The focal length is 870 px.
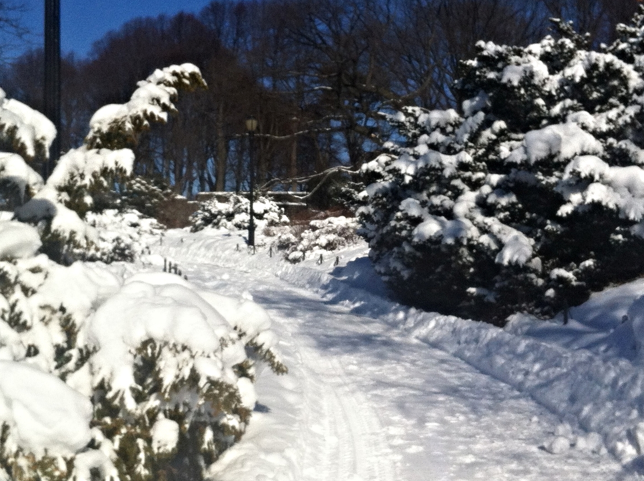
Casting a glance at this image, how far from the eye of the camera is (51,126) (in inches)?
225

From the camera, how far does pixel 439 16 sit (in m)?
38.6

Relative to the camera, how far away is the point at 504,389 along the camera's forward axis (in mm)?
9682

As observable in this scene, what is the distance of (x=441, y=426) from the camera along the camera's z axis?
26.2ft

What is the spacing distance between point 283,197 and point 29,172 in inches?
1320

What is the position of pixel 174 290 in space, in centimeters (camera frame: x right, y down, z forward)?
(-97, 33, 568)

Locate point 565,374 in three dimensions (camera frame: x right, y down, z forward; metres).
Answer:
(2.68, 1.47, 9.55)

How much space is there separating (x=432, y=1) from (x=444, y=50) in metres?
2.62

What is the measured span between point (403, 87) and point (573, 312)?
25800mm

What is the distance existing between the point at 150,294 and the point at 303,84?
29183 mm

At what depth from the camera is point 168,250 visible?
3017 centimetres

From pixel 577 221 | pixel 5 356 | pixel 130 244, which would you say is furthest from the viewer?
pixel 577 221

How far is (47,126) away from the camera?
569cm

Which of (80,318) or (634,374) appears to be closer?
(80,318)

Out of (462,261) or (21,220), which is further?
(462,261)

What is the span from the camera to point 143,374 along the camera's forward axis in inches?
204

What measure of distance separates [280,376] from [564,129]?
6363 mm

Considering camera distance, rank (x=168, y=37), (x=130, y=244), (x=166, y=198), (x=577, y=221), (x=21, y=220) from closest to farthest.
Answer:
1. (x=21, y=220)
2. (x=130, y=244)
3. (x=577, y=221)
4. (x=166, y=198)
5. (x=168, y=37)

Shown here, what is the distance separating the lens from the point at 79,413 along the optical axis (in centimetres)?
449

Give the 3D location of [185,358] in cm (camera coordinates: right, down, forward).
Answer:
(-81, 70, 513)

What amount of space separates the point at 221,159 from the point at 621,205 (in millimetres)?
30454

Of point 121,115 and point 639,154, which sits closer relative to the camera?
point 121,115

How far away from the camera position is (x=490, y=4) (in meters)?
38.3
